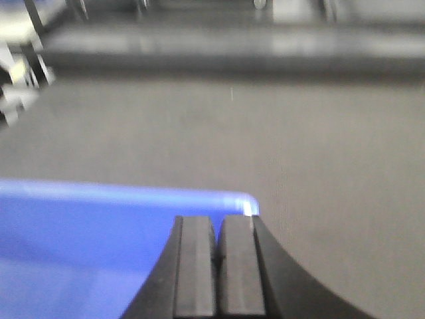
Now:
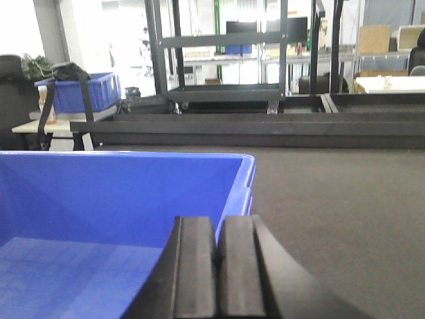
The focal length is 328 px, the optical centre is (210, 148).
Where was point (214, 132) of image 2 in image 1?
[194, 61]
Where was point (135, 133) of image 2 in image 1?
[97, 59]
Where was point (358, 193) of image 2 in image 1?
[365, 166]
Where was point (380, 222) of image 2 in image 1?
[388, 218]
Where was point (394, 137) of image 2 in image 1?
[408, 70]
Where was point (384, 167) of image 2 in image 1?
[394, 119]
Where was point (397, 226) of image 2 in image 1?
[407, 224]
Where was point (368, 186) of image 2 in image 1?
[376, 153]
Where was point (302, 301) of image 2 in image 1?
on the gripper
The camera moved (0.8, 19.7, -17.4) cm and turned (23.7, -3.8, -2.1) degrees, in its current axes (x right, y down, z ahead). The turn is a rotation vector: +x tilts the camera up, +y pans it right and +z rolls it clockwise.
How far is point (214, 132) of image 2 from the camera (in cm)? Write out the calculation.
In image 1: (194, 61)
Lens distortion: small
Without the rotation = (194, 61) rotated by (-23.7, 3.8, 2.1) degrees = (217, 199)
Disparity in y = 199 - 132 = 67 px
Pixels from centre = 199 - 148 = 51 px
Depth = (focal length * move down - pixels from centre * move ahead) / disparity = (328 * 19.7 - 51 * (-17.4)) / 67 = (6461.6 - (-887.4)) / 67 = 7349 / 67 = 109.7 cm
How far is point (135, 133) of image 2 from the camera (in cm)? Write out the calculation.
In image 1: (97, 59)
Lens distortion: small
Without the rotation = (97, 59) rotated by (-23.7, 3.8, 2.1) degrees = (124, 194)
Disparity in y = 194 - 133 = 61 px
Pixels from centre = 194 - 148 = 46 px
Depth = (focal length * move down - pixels from centre * move ahead) / disparity = (328 * 19.7 - 46 * (-17.4)) / 61 = (6461.6 - (-800.4)) / 61 = 7262 / 61 = 119.0 cm
